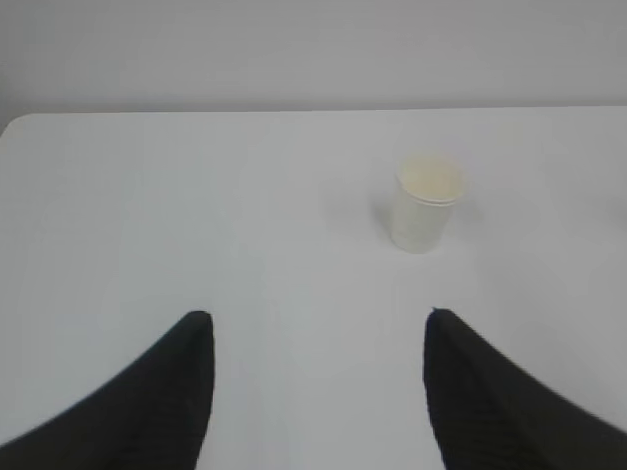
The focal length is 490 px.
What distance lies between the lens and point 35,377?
0.424 m

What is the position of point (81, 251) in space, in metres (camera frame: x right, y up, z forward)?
(-0.245, -0.017, 0.523)

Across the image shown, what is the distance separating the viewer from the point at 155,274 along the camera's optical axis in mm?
504

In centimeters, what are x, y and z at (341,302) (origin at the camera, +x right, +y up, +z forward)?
(2.8, -6.7, 49.0)

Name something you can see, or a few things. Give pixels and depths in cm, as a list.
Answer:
- paper cup (427, 206): 48.2 cm

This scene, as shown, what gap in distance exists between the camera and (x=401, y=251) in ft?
1.786

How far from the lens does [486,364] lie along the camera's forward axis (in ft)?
0.300

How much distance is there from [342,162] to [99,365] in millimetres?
373

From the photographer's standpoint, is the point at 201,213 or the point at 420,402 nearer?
the point at 420,402

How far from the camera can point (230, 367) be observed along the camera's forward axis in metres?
0.436

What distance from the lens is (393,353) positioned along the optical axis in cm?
45.3

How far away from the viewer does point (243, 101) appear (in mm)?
745

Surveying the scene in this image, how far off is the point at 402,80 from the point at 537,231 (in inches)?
12.01

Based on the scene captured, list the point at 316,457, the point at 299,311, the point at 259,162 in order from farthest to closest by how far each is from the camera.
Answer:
the point at 259,162, the point at 299,311, the point at 316,457

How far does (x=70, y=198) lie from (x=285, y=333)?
0.315m

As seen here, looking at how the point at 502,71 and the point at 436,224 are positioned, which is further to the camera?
the point at 502,71

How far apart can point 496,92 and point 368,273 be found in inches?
16.46

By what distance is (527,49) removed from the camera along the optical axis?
70.3 cm
